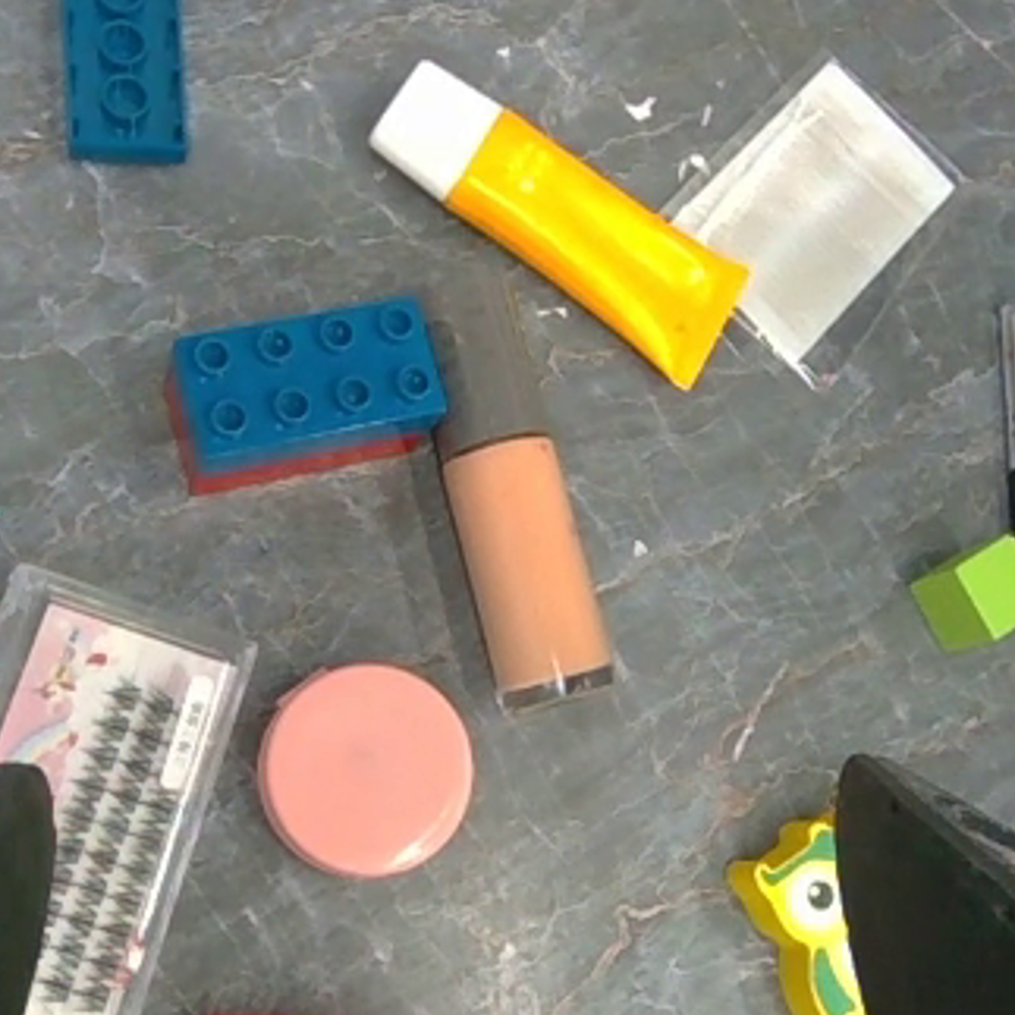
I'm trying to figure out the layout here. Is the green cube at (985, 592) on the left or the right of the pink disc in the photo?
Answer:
right
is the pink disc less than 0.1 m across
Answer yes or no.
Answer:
yes
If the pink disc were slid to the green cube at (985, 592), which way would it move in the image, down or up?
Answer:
up
